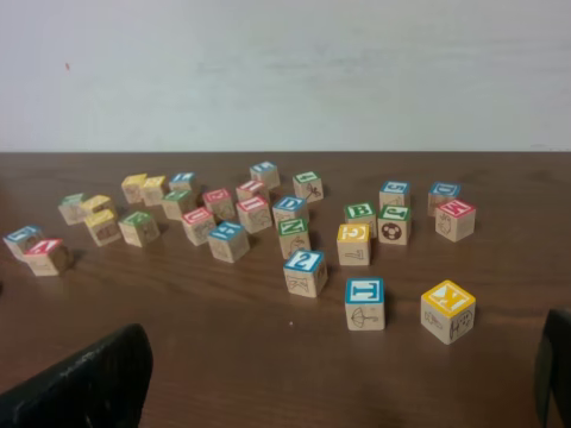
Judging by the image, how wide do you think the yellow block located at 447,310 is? About 4 cm.
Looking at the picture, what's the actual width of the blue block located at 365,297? About 3 cm.
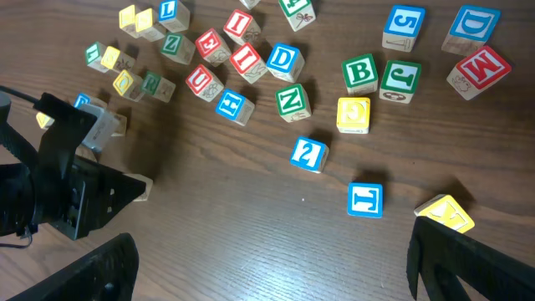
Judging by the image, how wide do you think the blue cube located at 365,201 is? About 3 cm.
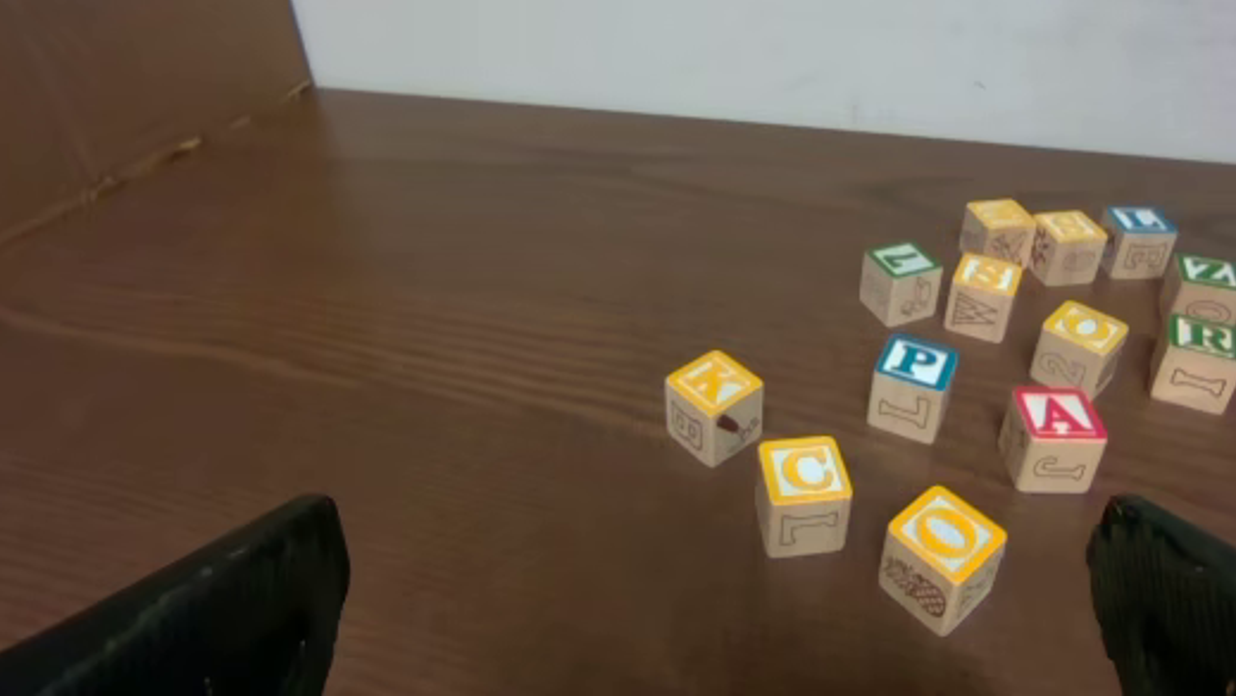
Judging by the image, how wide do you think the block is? About 4 cm.
